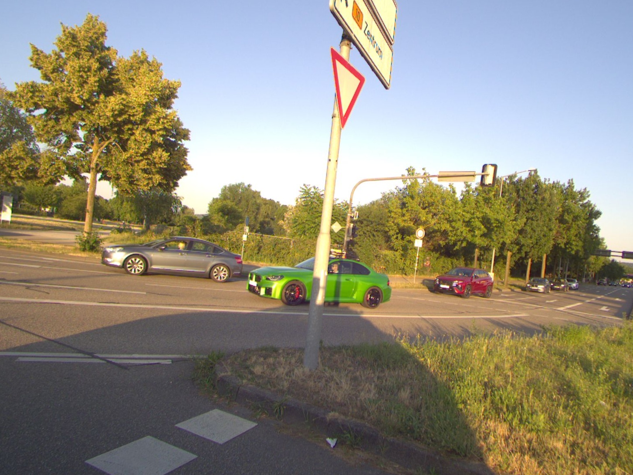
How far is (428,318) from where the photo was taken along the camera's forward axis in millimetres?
12342

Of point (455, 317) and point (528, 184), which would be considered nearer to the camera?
point (455, 317)

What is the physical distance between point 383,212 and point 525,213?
15.9 meters

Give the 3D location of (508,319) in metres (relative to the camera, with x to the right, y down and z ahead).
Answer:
(6.56, 2.69, 14.33)

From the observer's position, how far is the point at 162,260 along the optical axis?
14.9 metres

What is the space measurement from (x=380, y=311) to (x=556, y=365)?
6631 mm

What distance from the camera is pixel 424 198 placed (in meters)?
33.7

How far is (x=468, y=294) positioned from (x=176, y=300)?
56.0 ft

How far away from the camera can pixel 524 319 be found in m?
14.8

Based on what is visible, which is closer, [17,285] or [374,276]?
[17,285]

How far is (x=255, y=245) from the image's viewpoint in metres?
31.1

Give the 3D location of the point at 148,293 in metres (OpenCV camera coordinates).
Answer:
(-4.21, 1.35, 11.00)

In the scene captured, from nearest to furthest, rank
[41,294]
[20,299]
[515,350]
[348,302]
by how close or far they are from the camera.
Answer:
[515,350]
[20,299]
[41,294]
[348,302]

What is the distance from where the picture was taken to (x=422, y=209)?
3749cm

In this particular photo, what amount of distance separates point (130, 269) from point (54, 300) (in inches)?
249

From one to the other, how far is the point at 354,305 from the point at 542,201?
3217cm

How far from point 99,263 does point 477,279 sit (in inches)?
734

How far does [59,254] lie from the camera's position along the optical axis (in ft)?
60.9

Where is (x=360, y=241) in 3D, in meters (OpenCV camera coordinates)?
(3.40, 0.26, 32.29)

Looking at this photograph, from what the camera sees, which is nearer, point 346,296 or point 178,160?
point 346,296

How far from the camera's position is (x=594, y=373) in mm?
5842

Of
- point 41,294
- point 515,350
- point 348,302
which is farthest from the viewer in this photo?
point 348,302

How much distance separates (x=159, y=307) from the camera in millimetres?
8986
